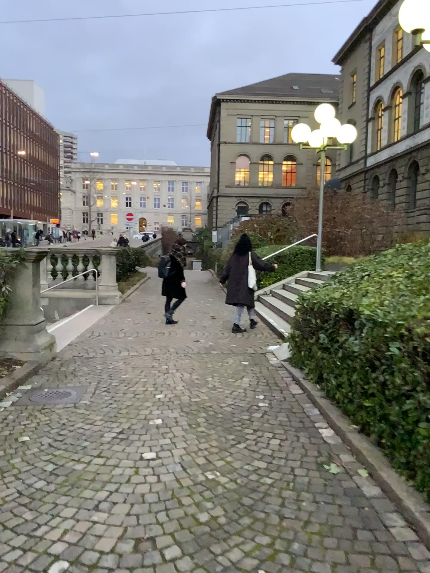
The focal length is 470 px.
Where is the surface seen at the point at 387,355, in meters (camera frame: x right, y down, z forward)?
(1.17, 0.51, 3.19)

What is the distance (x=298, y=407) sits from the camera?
13.9ft

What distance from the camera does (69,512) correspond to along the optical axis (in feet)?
8.48

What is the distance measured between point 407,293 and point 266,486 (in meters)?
1.76

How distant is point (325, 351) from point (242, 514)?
2260 mm

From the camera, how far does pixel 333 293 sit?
4746mm

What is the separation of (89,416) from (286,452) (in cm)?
170

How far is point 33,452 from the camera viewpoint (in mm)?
3357

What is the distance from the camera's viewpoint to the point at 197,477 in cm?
298

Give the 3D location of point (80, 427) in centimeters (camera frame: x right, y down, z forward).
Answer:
(-106, 117, 377)

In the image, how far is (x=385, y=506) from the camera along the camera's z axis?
2621 millimetres

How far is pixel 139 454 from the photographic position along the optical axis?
328 cm

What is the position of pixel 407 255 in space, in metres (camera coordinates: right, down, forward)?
(1.97, -0.26, 4.83)

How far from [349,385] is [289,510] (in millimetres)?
1423

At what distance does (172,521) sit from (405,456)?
143cm

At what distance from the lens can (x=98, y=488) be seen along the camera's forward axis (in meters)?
2.84

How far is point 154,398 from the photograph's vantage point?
4430mm
